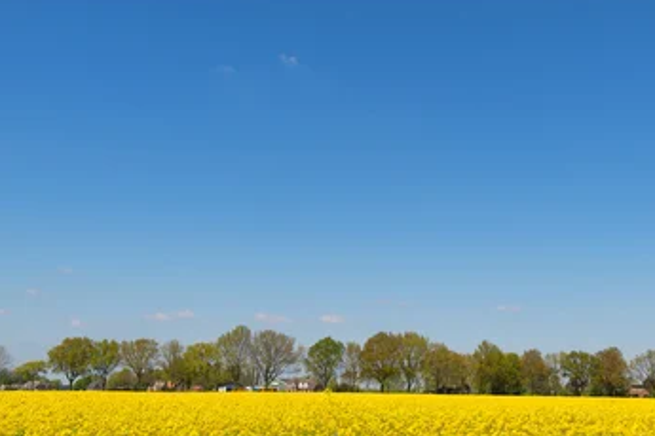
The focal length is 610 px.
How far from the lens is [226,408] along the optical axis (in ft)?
74.8

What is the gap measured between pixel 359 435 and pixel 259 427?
337 centimetres

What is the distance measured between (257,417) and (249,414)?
1369mm

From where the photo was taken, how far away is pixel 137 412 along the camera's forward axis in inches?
830

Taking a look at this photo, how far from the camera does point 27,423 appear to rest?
17.8 m

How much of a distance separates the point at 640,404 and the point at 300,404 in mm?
17592

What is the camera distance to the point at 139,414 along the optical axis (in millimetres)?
20417

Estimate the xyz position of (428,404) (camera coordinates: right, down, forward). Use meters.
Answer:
(4.33, 8.08, 25.28)

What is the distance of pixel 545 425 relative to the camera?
1484 cm

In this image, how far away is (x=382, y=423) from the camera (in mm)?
16606

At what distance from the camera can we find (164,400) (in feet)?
92.8

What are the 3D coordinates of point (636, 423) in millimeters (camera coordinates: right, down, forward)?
(7951, 5306, 14370)

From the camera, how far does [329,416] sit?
1893 centimetres

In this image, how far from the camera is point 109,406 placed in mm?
23641

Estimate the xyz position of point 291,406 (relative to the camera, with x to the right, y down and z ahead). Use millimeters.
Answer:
(-1351, 7386, 23519)
